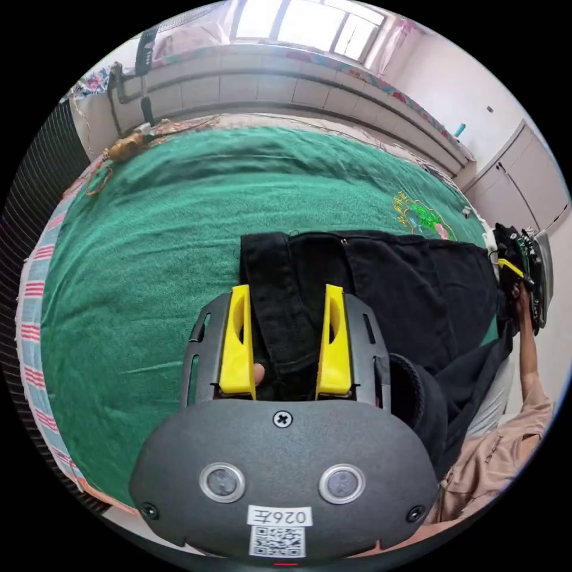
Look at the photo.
Input: How far is the surface at x=378, y=177 from where the picture was taken?
Output: Looking through the camera, the surface at x=378, y=177 is about 31.0 centimeters away.
Input: What's the camera depth reading for the surface at x=276, y=194?
Output: The depth of the surface at x=276, y=194 is 23.1 centimeters.
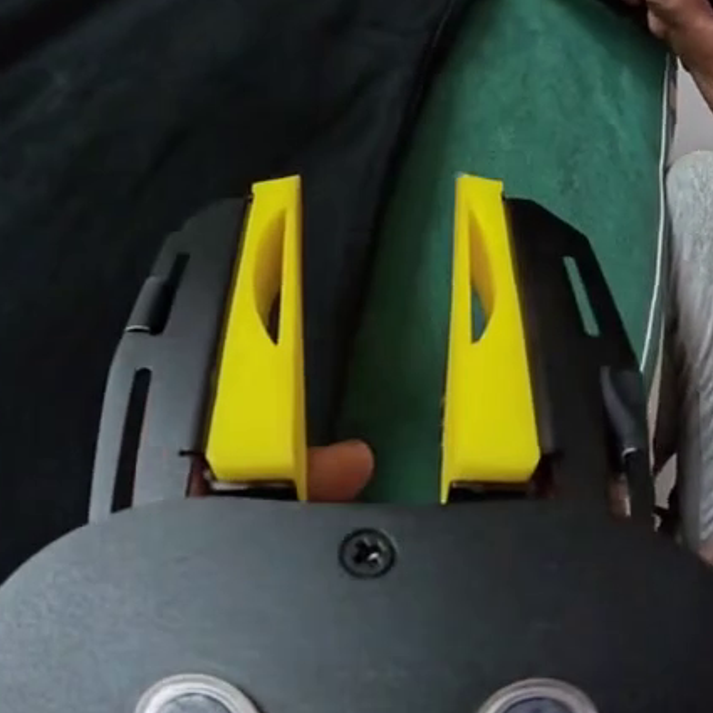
Input: How far is the surface at x=222, y=265 from where the picture was taken?
Output: Looking through the camera, the surface at x=222, y=265 is about 9.3 centimeters away.
Input: What's the camera depth reading for the surface at x=646, y=341?
Output: The depth of the surface at x=646, y=341 is 25.8 centimeters.
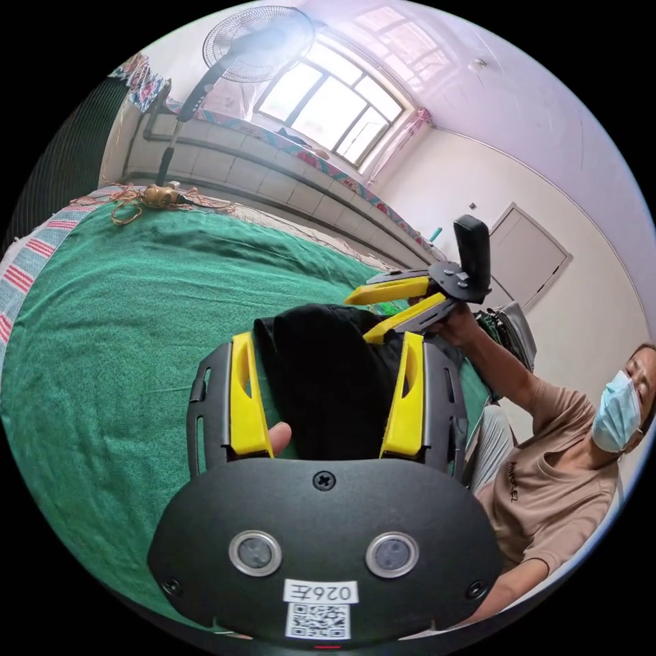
Input: How far is the surface at x=251, y=296 from where the picture was taken?
Output: Looking through the camera, the surface at x=251, y=296 is about 30.9 centimeters away.
Input: What's the camera depth reading for the surface at x=218, y=231?
Output: The depth of the surface at x=218, y=231 is 35.3 centimeters.
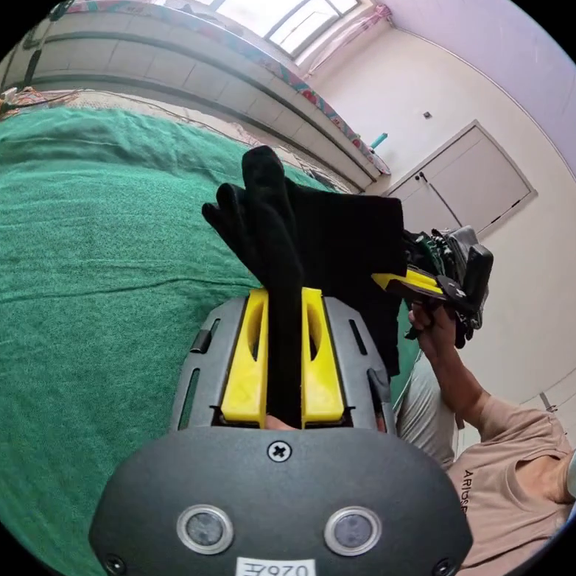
Input: How far is the surface at x=229, y=354 from where the picture was taken?
Output: Looking through the camera, the surface at x=229, y=354 is about 7.8 centimeters away.
Input: What's the camera depth reading for the surface at x=124, y=271?
Output: The depth of the surface at x=124, y=271 is 17.0 centimeters.
